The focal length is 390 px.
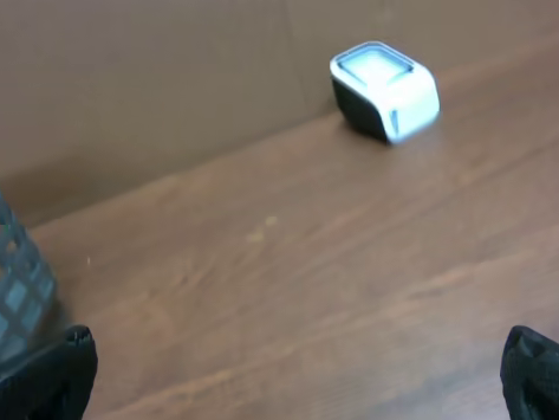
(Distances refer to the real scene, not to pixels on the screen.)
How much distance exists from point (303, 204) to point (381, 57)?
8.94 inches

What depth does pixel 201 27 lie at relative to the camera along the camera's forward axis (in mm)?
512

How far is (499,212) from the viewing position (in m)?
0.321

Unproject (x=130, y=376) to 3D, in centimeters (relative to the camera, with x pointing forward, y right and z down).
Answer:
(30.4, -11.7, 13.1)

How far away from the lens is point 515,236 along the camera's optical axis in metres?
0.296

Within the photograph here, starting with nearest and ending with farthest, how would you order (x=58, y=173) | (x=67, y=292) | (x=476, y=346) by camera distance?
(x=476, y=346)
(x=67, y=292)
(x=58, y=173)

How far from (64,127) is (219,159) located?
8.53 inches

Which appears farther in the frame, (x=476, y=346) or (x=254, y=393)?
(x=254, y=393)

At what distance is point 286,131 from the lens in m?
0.594

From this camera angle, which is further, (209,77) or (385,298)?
(209,77)

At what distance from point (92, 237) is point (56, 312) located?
0.499 feet

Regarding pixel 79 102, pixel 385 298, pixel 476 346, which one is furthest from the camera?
pixel 79 102

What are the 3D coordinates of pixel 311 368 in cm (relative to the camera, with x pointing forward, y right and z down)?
(26.0, 2.2, 10.8)

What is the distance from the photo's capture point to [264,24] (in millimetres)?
524

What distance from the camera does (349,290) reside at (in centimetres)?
30.4

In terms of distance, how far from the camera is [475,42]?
0.593 m

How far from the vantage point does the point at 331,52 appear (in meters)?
0.561

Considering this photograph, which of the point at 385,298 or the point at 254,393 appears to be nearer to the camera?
the point at 254,393

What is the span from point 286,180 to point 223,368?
252mm

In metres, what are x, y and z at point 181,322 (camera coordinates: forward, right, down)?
(0.334, -0.084, 0.097)

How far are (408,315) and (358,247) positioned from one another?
0.281 feet

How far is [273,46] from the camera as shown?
21.30 inches

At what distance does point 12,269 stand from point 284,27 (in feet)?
1.414
